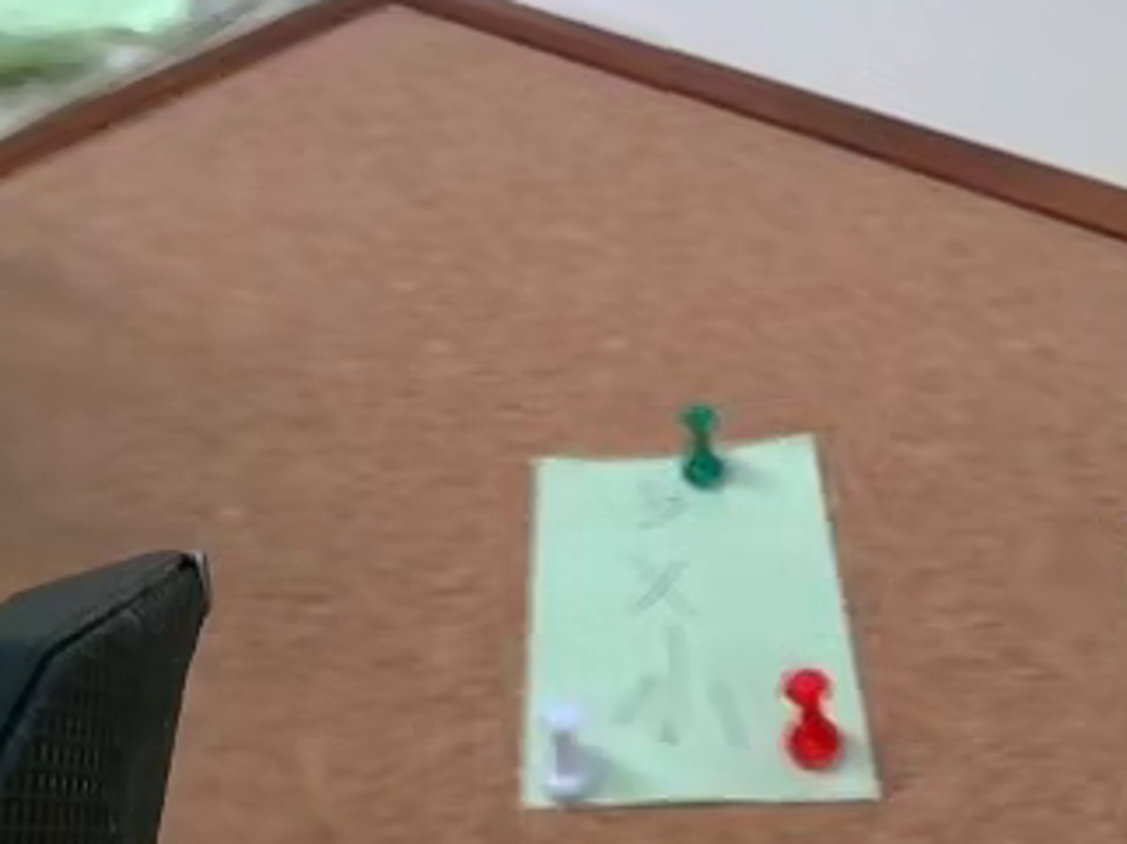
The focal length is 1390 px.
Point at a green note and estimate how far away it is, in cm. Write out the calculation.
Pixel: (684, 625)
Edges: (530, 624), (848, 618)
Span in the image = √((848 − 530)² + (624 − 618)²) = 318 px
Actual span ≈ 5.0 cm
Depth = focal length × actual span ÷ span in the image = 1390 × 5.0 ÷ 318 = 21.9 cm
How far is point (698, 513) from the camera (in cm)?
23.8
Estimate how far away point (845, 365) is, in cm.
26.7
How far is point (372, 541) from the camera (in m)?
0.239
